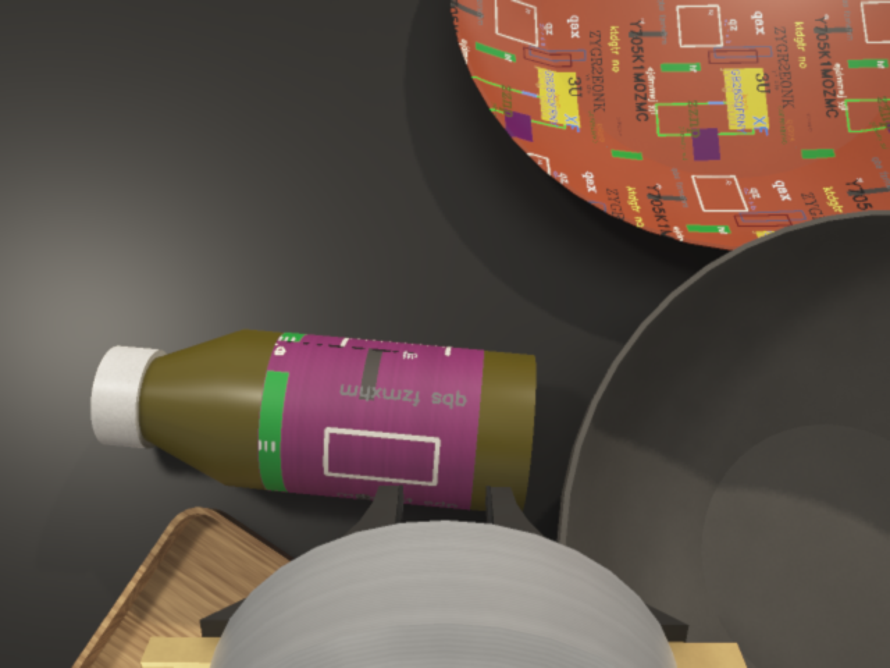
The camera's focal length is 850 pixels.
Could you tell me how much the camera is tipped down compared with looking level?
Around 77°.
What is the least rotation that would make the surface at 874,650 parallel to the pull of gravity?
Around 90°.
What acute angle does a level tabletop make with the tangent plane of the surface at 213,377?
Around 25°.
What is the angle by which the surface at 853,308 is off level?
Around 43°.
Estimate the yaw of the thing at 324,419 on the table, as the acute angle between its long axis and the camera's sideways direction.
Around 5°.
